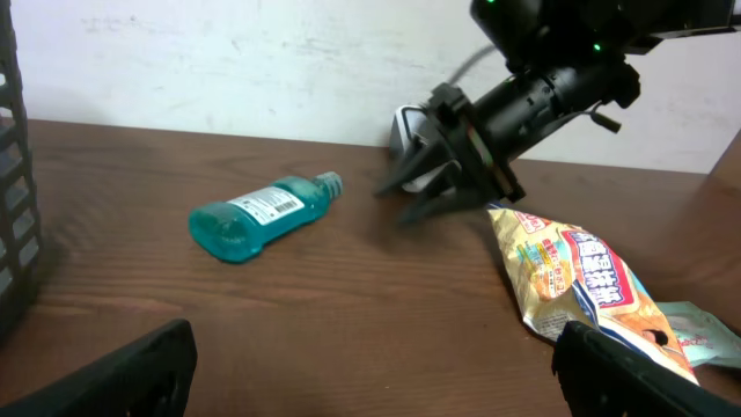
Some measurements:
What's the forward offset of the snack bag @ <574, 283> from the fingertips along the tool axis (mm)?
206 mm
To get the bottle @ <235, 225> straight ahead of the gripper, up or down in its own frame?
down
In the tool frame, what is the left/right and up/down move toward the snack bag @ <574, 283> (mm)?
right by 183 mm, down by 138 mm
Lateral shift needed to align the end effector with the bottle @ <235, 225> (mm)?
left by 125 mm
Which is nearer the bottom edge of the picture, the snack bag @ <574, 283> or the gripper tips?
the gripper tips
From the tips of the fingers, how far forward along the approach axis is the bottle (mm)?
228 mm
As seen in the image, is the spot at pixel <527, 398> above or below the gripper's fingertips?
below
